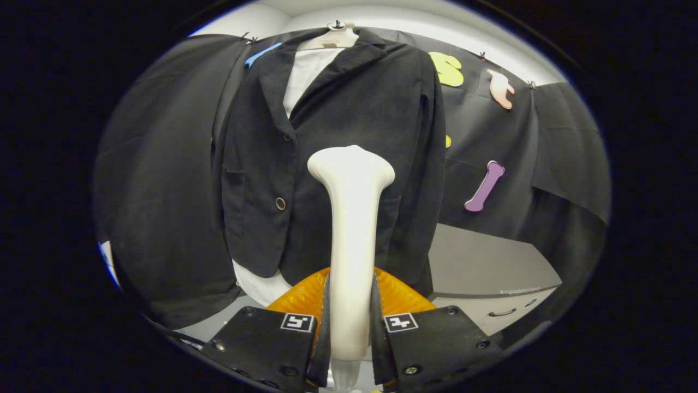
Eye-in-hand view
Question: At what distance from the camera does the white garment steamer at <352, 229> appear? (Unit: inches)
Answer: 5.1 inches from the camera.

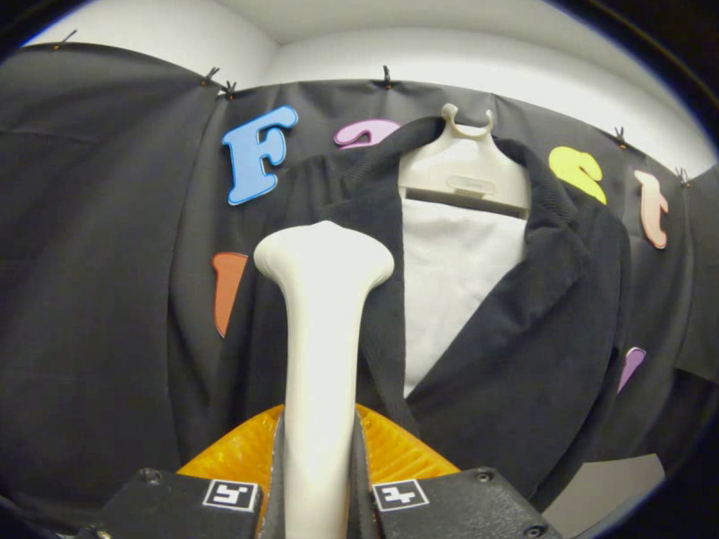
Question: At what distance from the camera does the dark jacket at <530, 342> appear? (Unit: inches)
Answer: 7.9 inches from the camera.

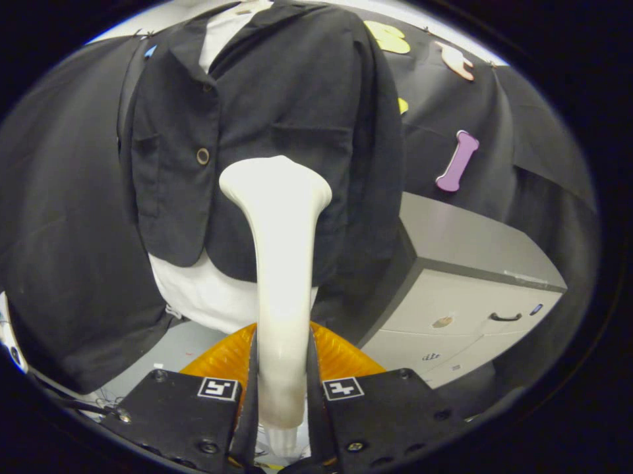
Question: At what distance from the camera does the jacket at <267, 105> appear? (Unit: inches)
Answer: 8.0 inches from the camera.

